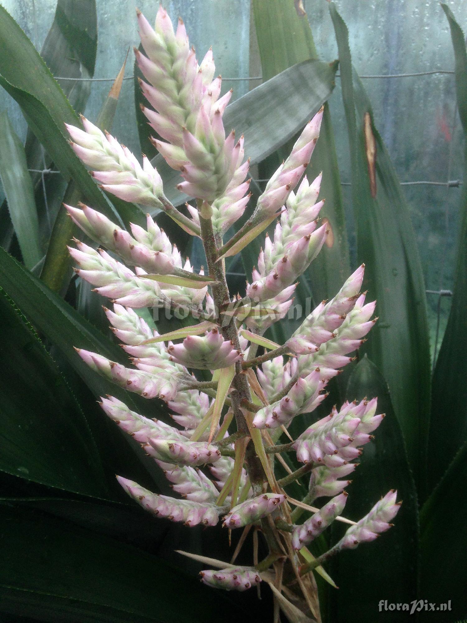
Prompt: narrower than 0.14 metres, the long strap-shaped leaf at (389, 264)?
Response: yes

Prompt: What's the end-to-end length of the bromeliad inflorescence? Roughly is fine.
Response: 0.42 metres

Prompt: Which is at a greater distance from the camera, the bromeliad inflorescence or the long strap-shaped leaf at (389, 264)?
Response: the long strap-shaped leaf

